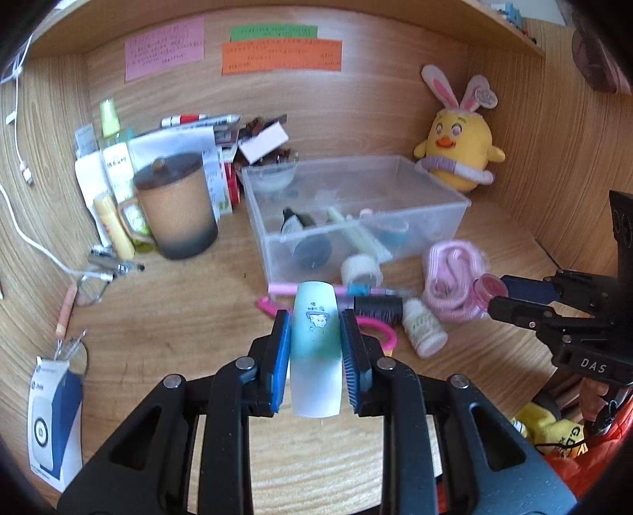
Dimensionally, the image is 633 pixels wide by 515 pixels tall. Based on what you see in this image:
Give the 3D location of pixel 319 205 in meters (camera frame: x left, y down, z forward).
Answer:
(-0.004, -0.078, 0.371)

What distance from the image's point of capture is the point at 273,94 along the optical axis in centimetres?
34.8

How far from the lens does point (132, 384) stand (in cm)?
15.2

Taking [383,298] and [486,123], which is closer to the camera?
[383,298]

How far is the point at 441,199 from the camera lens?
30.3 cm

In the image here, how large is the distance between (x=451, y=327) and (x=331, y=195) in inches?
10.09

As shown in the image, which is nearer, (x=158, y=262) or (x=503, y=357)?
(x=503, y=357)

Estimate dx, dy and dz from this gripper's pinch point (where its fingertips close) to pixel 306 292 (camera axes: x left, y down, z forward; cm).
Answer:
(0.5, -1.6, -0.2)

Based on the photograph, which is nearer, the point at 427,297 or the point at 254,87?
the point at 427,297

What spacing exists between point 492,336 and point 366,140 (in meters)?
0.421

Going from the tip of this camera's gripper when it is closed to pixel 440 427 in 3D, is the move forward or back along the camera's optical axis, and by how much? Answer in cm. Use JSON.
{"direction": "back", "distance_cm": 7.3}

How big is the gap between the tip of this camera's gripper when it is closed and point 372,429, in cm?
10.3

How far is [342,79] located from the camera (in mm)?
358

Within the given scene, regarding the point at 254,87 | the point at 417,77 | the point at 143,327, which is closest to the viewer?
the point at 143,327

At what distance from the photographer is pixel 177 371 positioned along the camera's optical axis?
0.171 m

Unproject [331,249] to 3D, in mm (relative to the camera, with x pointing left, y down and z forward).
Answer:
(-13, -7, 223)

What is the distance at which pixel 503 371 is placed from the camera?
16.6cm

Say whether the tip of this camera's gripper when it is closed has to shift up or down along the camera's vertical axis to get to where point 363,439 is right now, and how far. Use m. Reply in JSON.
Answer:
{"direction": "down", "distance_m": 0.098}

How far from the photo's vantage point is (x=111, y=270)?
0.802ft

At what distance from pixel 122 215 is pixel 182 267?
10.5 centimetres

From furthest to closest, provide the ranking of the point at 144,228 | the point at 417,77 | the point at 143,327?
1. the point at 417,77
2. the point at 144,228
3. the point at 143,327

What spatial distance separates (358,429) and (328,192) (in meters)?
0.316

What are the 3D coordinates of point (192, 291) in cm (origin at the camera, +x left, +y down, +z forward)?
(13.7, 3.8, 24.1)

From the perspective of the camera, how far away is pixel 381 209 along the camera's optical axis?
14.57 inches

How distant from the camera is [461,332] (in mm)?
205

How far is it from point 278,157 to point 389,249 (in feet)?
0.778

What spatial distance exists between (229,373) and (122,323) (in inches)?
8.97
